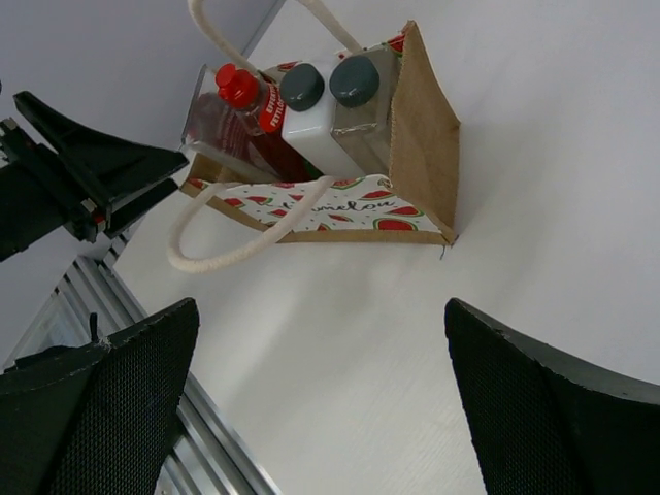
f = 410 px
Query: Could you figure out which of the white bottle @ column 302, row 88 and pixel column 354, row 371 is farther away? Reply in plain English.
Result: Pixel column 354, row 371 is more distant.
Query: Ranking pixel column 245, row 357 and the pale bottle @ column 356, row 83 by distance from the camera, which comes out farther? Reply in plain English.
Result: Pixel column 245, row 357 is further away.
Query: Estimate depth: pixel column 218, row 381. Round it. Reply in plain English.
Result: I'd say 50 cm.
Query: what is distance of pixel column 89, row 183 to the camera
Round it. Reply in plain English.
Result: Maybe 28 cm.
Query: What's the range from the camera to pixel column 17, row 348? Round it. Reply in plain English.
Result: About 72 cm.
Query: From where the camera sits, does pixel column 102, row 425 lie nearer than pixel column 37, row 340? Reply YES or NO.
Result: YES
